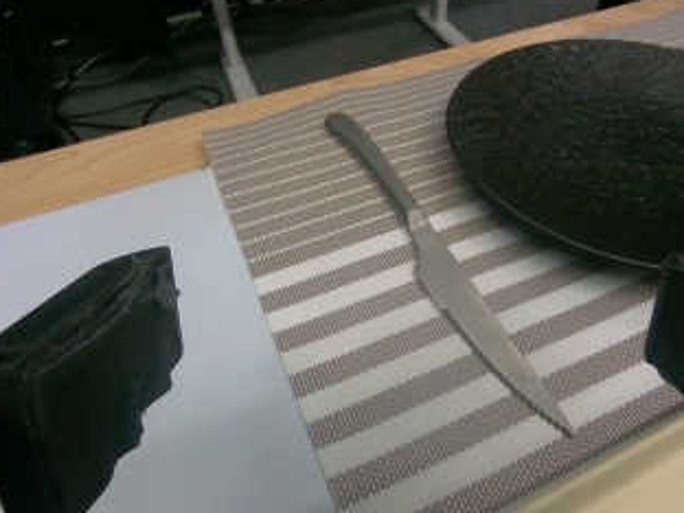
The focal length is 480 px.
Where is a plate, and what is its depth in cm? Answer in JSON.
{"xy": [652, 141], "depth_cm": 28.2}
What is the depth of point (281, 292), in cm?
22.8
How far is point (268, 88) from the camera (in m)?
1.538
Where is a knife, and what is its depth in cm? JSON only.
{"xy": [441, 283], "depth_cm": 22.6}
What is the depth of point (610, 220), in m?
0.237
